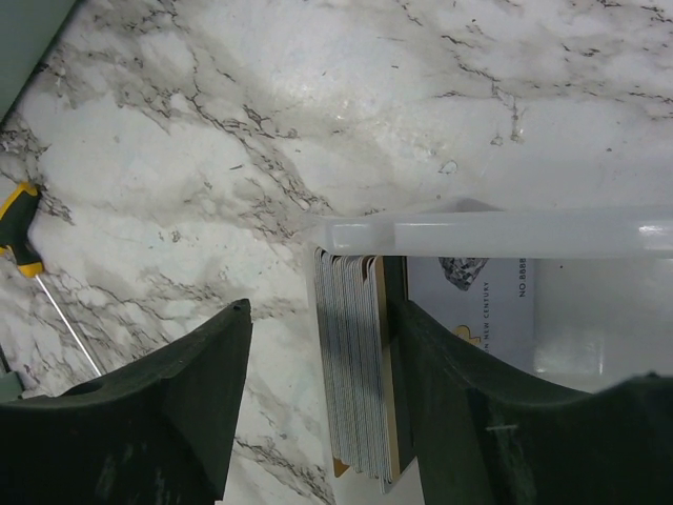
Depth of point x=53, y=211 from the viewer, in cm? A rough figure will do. 31cm
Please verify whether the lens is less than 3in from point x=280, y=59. no
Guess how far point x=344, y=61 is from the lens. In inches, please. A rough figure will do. 7in
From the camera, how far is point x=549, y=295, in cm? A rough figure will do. 17cm
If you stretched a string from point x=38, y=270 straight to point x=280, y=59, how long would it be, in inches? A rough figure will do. 10in
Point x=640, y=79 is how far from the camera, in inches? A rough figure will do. 6in
